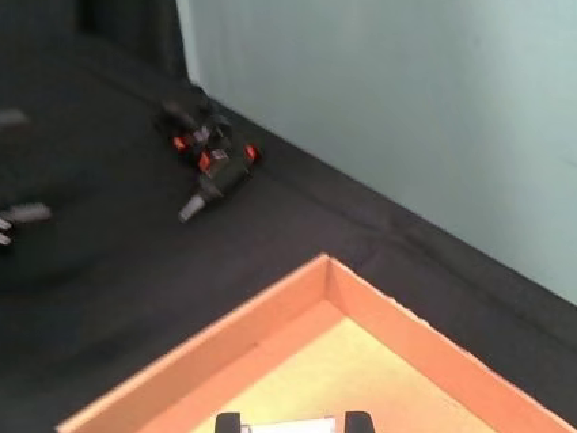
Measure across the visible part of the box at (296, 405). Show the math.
Physical size ≈ 24.3 cm
Edges: (107, 394), (564, 421)
Size in pixels = √((564 - 107)² + (421 - 394)²) = 458 px
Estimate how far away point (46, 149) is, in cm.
53.2
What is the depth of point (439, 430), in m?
0.32
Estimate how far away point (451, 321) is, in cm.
37.6
